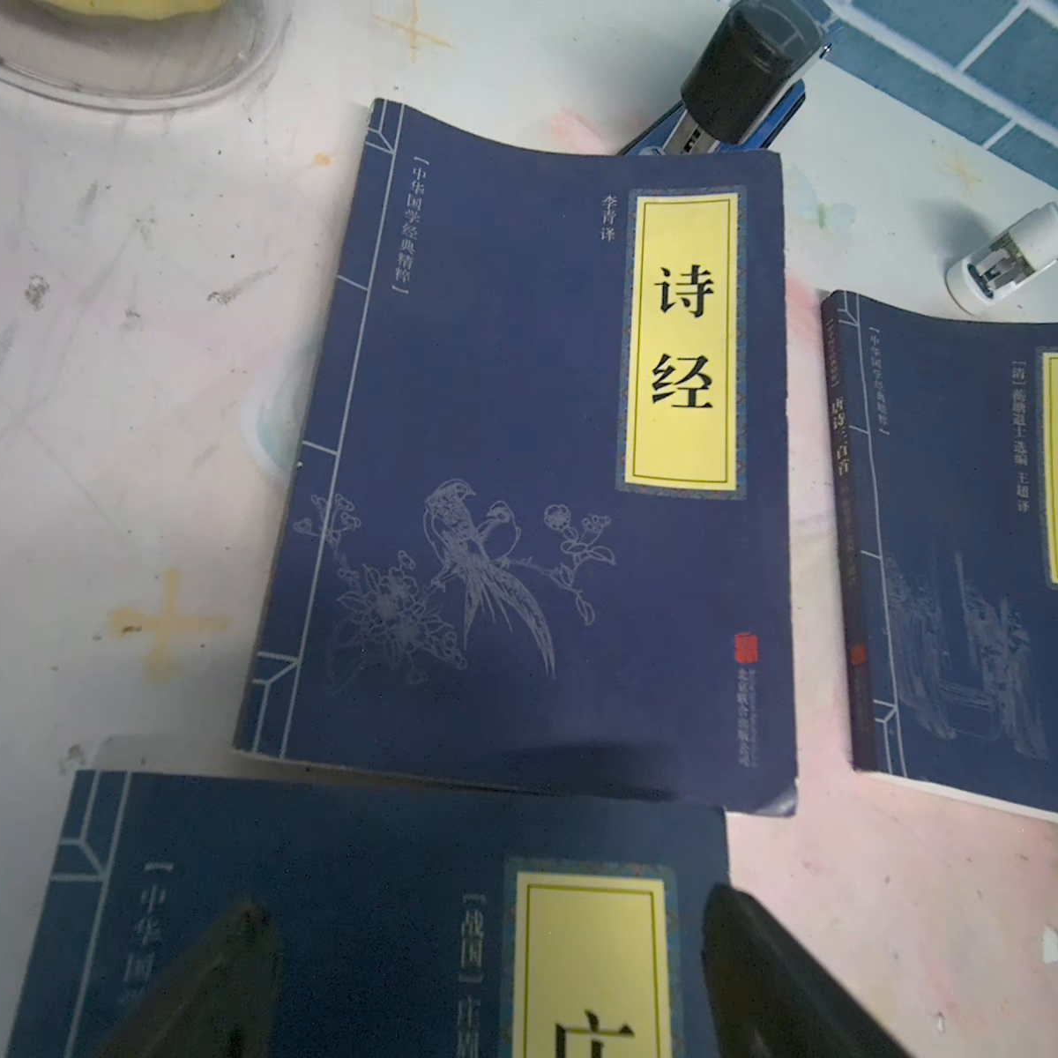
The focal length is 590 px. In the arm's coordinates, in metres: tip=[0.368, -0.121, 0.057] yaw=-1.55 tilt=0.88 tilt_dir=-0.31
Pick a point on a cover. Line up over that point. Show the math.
Cover: at (529, 614)
Going straight down, the gripper lands at: (442, 881)
Gap right in the image ≈ 0.022 m
Gap up in the image ≈ 0.055 m
Image right, in the arm's axes = (cos(yaw), sin(yaw)) = (cos(-1.55), sin(-1.55)) = (0.021, -1.000)
Image up, in the arm's axes = (-sin(yaw), cos(yaw)) = (1.000, 0.021)
Move = gap right × image right + gap up × image up = 0.022 × (0.021, -1.000) + 0.055 × (1.000, 0.021) = (0.055, -0.021) m
New position = tip + move = (0.368, -0.121) + (0.055, -0.021) = (0.423, -0.142) m
Distance to move = √(0.055² + (-0.021)²) = 0.059 m
Already lined up (within 0.02 m)? 0.059 ≥ 0.02, so no
